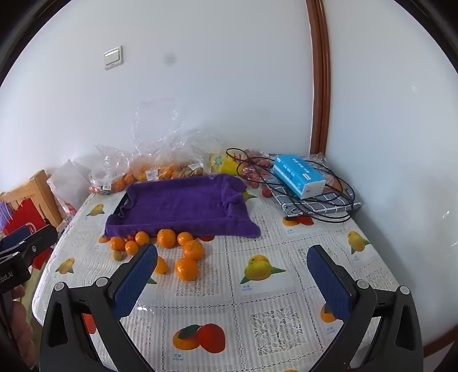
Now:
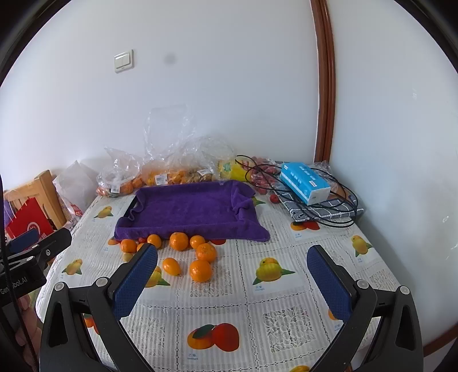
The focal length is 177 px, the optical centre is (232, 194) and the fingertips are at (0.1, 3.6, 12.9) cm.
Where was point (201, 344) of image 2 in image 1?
[186, 344]
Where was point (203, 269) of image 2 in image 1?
[188, 267]
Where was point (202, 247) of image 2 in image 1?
[189, 244]
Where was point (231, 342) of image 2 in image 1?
[217, 344]
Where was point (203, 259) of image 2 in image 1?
[189, 256]
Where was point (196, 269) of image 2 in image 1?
[181, 267]
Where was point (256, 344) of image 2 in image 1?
[242, 346]
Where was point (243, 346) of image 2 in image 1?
[229, 348]
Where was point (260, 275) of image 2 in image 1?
[248, 274]
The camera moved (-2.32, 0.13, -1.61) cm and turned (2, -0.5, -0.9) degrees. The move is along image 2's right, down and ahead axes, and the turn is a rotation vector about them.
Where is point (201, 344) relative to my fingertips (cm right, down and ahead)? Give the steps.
In image 1: (186, 344)
Lens distortion: too large to triangulate
Depth: about 19.8 cm
Right of the camera: about -4.9 cm
Down from the camera: about 23.3 cm
Offset = (right, down, depth) - fingertips = (-4.9, 23.3, 19.8) - (0.1, 3.6, 12.9) = (-5.0, 19.7, 6.9) cm
Between the fingers? no
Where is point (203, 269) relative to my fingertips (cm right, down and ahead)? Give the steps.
In image 1: (188, 267)
Lens distortion: too large to triangulate
Depth: about 29.4 cm
Right of the camera: about -5.2 cm
Down from the camera: about 13.4 cm
Offset = (right, down, depth) - fingertips = (-5.2, 13.4, 29.4) - (0.1, 3.6, 12.9) = (-5.3, 9.8, 16.5) cm
Between the fingers? no
